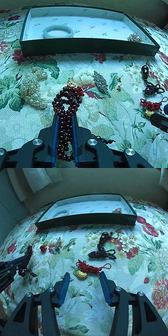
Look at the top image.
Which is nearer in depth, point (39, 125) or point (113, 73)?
point (39, 125)

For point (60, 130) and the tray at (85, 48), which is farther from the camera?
the tray at (85, 48)

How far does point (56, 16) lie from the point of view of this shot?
32.8 cm

